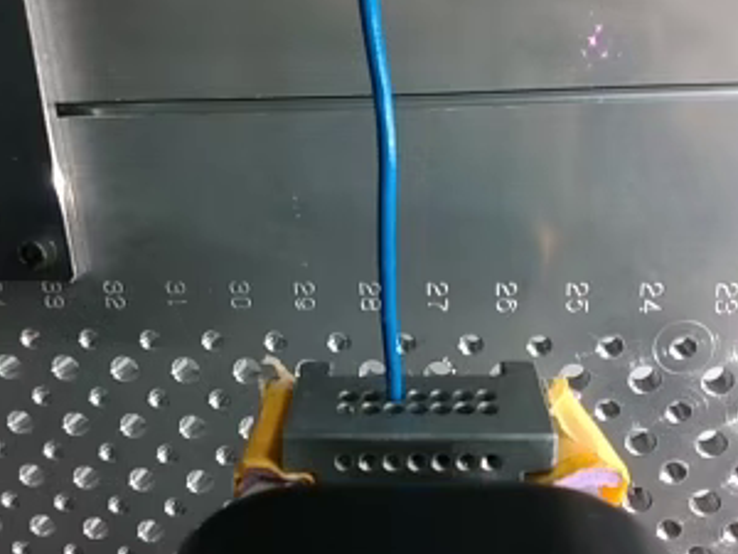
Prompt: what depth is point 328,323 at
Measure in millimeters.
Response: Around 224 mm.

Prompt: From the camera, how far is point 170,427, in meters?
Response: I'd say 0.244 m.

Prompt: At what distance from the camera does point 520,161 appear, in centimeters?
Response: Its depth is about 20.1 cm.

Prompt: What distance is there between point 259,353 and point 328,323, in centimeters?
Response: Somewhere around 2.5 cm.

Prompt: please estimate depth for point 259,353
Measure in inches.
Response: Depth: 9.1 in.

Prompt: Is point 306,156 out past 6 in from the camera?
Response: yep

